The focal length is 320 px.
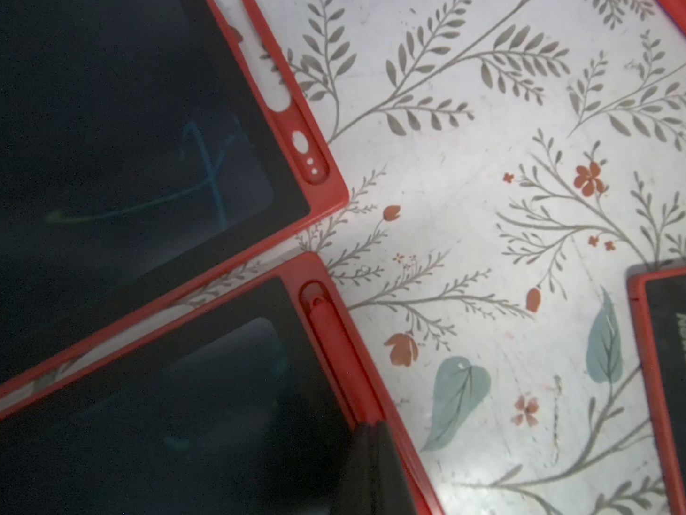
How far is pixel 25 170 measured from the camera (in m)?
0.12

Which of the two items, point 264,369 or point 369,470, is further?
point 264,369

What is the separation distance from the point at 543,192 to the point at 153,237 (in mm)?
143

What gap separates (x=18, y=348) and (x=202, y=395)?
61mm

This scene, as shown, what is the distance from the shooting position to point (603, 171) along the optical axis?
4.56 inches

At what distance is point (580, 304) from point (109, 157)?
0.581 ft

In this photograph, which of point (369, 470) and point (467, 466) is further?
point (467, 466)

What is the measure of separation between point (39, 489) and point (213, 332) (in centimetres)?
6.7

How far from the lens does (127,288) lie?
113 mm

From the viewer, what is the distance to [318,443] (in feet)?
0.34

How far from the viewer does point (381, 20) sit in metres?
0.12

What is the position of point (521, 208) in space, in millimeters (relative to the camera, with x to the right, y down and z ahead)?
(68, -17, 115)

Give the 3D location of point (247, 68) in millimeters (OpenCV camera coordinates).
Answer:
(-35, -66, 121)

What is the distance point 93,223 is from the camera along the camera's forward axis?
0.12 metres

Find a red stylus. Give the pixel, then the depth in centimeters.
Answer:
[333,338], 10.8 centimeters

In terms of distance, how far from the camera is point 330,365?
0.11m

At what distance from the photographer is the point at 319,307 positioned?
10.9 cm
